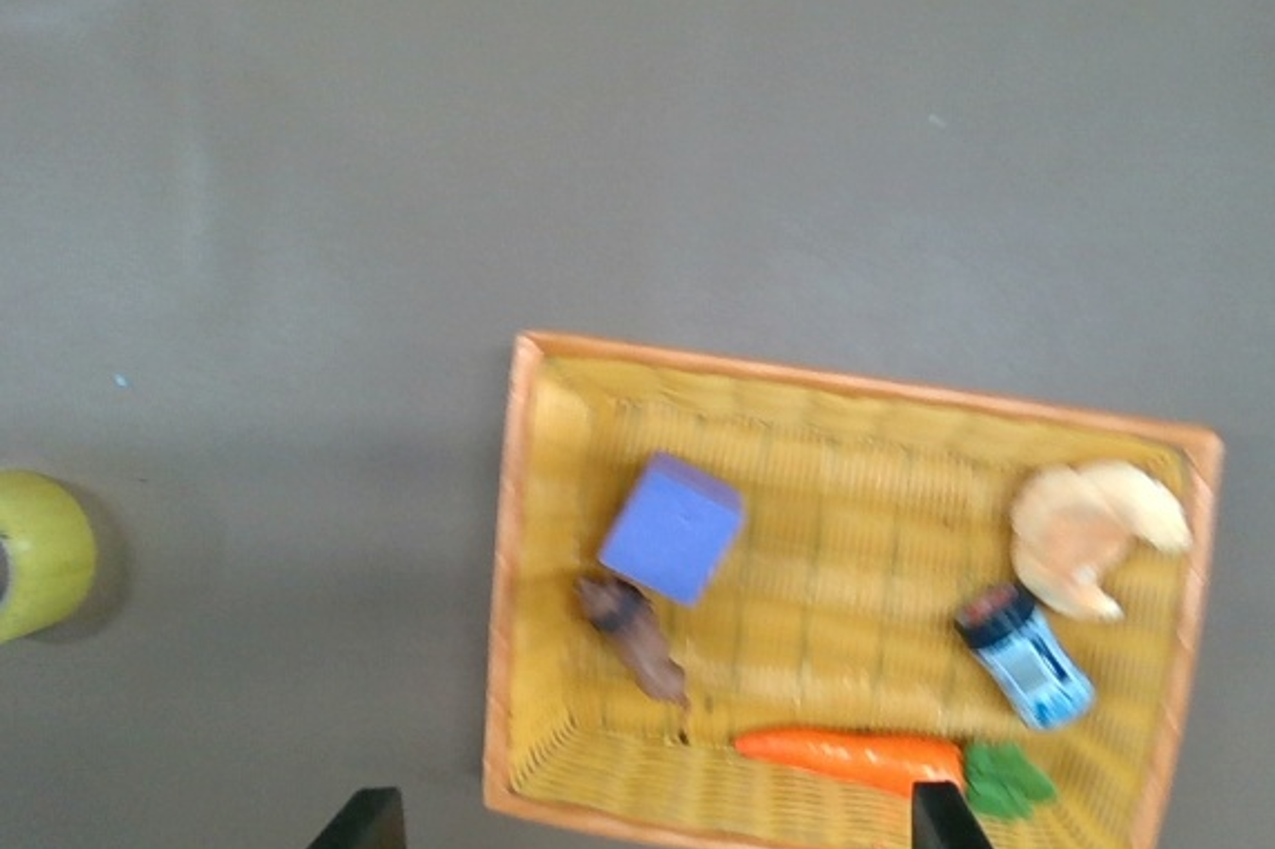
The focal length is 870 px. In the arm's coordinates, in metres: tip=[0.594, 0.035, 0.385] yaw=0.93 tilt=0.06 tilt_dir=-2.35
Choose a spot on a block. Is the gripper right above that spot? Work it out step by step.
Block: at (672, 535)
Where the gripper would land: (730, 528)
Gap right in the picture ~ -0.033 m
Gap up in the picture ~ -0.004 m
Picture right, in the arm's axes = (cos(yaw), sin(yaw)) = (cos(0.93), sin(0.93)) = (0.598, 0.802)
Picture up, in the arm's axes = (-sin(yaw), cos(yaw)) = (-0.802, 0.598)
Move = gap right * picture right + gap up * picture up = -0.033 * (0.598, 0.802) + (-0.004) * (-0.802, 0.598) = (-0.017, -0.029) m
New position = tip + move = (0.594, 0.035) + (-0.017, -0.029) = (0.577, 0.006) m
Length of the move = sqrt((-0.017)**2 + (-0.029)**2) = 0.034 m
Lined up (within 0.02 m)? 0.034 >= 0.02, so no
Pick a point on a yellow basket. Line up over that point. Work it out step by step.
Yellow basket: at (879, 484)
Where the gripper would land: (730, 528)
Gap right in the picture ~ 0.090 m
Gap up in the picture ~ 0.017 m
Picture right, in the arm's axes = (cos(yaw), sin(yaw)) = (cos(0.93), sin(0.93)) = (0.598, 0.802)
Picture up, in the arm's axes = (-sin(yaw), cos(yaw)) = (-0.802, 0.598)
Move = gap right * picture right + gap up * picture up = 0.090 * (0.598, 0.802) + 0.017 * (-0.802, 0.598) = (0.040, 0.082) m
New position = tip + move = (0.594, 0.035) + (0.040, 0.082) = (0.634, 0.117) m
Length of the move = sqrt(0.040**2 + 0.082**2) = 0.091 m
Lined up before moving (within 0.02 m)? 0.091 >= 0.02, so no
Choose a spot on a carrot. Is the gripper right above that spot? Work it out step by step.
Carrot: at (888, 763)
Where the gripper would land: (730, 528)
Gap right in the picture ~ 0.094 m
Gap up in the picture ~ -0.153 m
Picture right, in the arm's axes = (cos(yaw), sin(yaw)) = (cos(0.93), sin(0.93)) = (0.598, 0.802)
Picture up, in the arm's axes = (-sin(yaw), cos(yaw)) = (-0.802, 0.598)
Move = gap right * picture right + gap up * picture up = 0.094 * (0.598, 0.802) + (-0.153) * (-0.802, 0.598) = (0.179, -0.016) m
New position = tip + move = (0.594, 0.035) + (0.179, -0.016) = (0.773, 0.019) m
Length of the move = sqrt(0.179**2 + (-0.016)**2) = 0.180 m
Lined up (within 0.02 m)? 0.180 >= 0.02, so no
